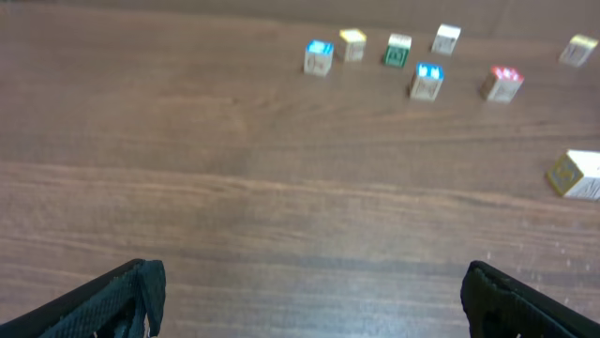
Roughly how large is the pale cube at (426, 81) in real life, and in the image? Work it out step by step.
Real size ≈ 4.2 cm
Edges: (421, 99), (432, 64)
Apparent size = √((432 − 421)² + (99 − 64)²) = 37 px
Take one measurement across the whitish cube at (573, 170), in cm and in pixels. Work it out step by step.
Real size ≈ 4.1 cm
Edges: (573, 150), (573, 197)
Apparent size = 197 − 150 = 47 px
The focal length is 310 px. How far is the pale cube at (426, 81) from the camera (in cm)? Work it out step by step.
Distance = focal length × real size ÷ apparent size = 310 × 4.2 ÷ 37 = 35.2 cm
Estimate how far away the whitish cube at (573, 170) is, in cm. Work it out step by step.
Distance = focal length × real size ÷ apparent size = 310 × 4.1 ÷ 47 = 27.0 cm
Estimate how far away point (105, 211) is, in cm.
23.0
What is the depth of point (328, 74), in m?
0.399
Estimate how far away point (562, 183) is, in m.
0.267
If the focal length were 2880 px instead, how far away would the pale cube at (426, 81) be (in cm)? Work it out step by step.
Distance = focal length × real size ÷ apparent size = 2880 × 4.2 ÷ 37 = 326.9 cm
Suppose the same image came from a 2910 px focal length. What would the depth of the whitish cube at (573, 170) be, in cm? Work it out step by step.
Distance = focal length × real size ÷ apparent size = 2910 × 4.1 ÷ 47 = 253.9 cm
